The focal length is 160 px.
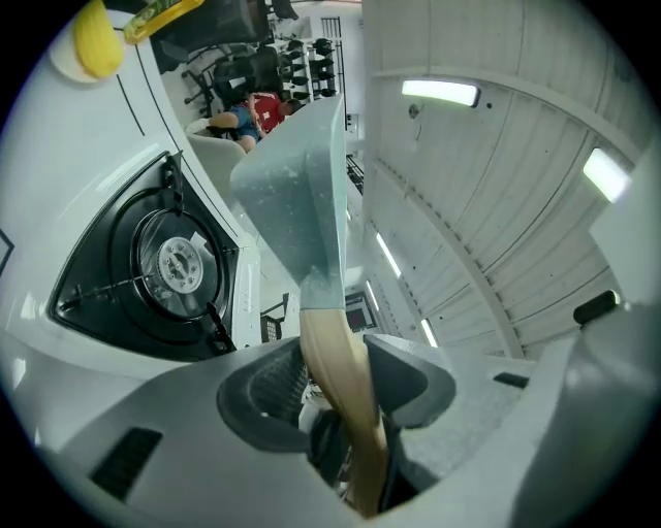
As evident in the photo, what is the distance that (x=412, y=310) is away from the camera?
3.335 meters

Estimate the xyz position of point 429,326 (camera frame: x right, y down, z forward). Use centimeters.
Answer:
(177.7, 116.9, 247.2)

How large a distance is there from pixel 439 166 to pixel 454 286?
5.939ft

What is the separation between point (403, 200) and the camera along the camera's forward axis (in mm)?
2851

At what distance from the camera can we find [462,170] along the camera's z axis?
54.36 inches

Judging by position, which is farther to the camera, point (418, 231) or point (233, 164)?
point (418, 231)

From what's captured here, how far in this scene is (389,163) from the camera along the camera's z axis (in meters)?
2.876

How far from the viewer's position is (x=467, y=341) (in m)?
1.991

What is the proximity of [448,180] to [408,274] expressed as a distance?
2.248 metres

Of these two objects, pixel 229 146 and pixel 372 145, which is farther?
pixel 372 145

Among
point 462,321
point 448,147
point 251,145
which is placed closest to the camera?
point 251,145

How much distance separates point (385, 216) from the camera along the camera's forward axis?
12.435 ft

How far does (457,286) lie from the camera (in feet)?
6.722

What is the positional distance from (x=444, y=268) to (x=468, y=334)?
1203mm

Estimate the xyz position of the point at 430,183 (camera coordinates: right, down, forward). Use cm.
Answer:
(149.4, -121.4, 199.7)

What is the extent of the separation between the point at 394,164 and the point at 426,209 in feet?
4.370

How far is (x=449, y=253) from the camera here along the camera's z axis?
1850mm
